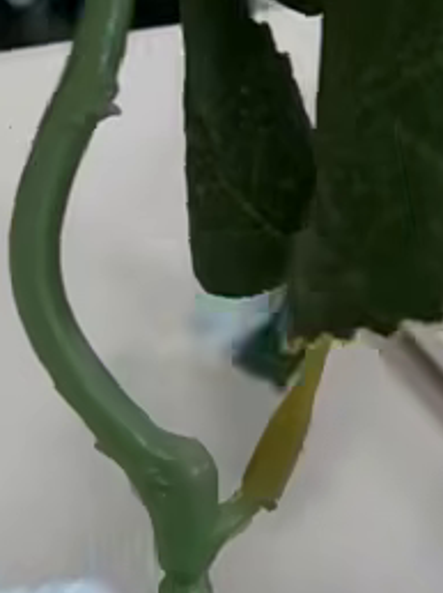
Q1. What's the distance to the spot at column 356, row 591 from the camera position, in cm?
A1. 56.3 cm.

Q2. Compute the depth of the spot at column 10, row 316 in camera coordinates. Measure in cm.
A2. 53.1 cm.

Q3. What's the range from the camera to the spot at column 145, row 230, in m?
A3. 0.657 m.

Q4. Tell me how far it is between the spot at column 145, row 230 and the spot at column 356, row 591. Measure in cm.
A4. 28.2 cm.

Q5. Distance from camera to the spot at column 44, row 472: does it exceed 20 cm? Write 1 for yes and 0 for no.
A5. 1

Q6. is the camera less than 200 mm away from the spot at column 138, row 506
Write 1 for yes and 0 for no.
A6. 0

